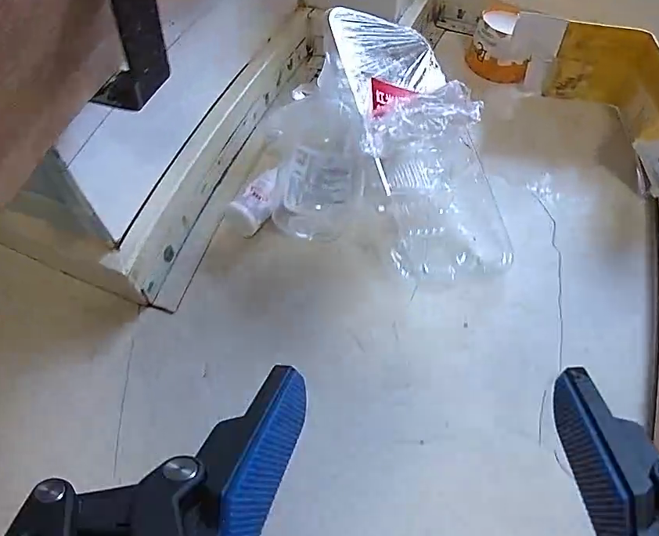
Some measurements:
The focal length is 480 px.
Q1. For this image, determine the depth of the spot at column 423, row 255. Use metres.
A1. Close to 0.296 metres.

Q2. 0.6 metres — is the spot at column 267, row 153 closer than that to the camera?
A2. yep

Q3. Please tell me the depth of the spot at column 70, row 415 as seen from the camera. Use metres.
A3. The depth is 0.255 metres.

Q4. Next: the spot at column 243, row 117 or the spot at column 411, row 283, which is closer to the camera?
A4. The spot at column 411, row 283 is nearer the lens.

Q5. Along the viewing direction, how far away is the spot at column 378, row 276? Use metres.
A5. It's about 0.289 metres away.

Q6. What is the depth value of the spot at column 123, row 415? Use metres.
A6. Approximately 0.255 metres.

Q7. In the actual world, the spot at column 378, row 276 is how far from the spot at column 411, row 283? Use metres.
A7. That's roughly 0.020 metres.

